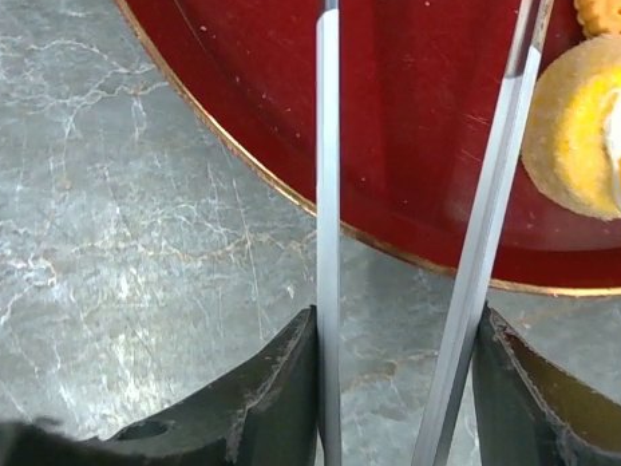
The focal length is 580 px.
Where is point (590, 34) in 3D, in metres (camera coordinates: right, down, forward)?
(0.087, -0.062, 0.171)

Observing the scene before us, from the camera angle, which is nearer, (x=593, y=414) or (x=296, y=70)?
(x=593, y=414)

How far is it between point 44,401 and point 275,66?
0.133 m

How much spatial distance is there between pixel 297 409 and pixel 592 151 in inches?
4.16

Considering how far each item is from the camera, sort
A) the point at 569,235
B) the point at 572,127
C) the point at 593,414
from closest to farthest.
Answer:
the point at 593,414
the point at 572,127
the point at 569,235

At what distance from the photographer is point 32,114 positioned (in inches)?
7.70

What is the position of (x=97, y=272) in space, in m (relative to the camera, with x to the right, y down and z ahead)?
(-0.067, 0.013, 0.199)

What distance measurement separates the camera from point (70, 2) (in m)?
0.191

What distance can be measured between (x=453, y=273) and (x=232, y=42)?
0.097 metres

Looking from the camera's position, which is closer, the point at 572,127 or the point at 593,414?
the point at 593,414

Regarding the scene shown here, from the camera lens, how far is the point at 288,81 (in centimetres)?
18.5

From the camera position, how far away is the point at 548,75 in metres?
0.163

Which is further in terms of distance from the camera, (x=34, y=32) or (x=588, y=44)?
(x=34, y=32)

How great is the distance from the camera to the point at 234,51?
185mm

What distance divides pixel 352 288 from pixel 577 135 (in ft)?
0.283

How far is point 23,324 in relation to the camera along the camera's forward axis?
0.665 feet

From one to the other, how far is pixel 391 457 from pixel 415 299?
0.057 metres

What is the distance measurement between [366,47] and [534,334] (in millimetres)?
111

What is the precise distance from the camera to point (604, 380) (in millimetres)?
191

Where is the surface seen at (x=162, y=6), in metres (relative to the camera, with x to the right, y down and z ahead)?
(-0.041, -0.064, 0.175)

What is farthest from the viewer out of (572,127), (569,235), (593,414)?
(569,235)

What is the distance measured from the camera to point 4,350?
8.03 inches

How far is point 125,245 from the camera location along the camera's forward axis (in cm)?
19.8
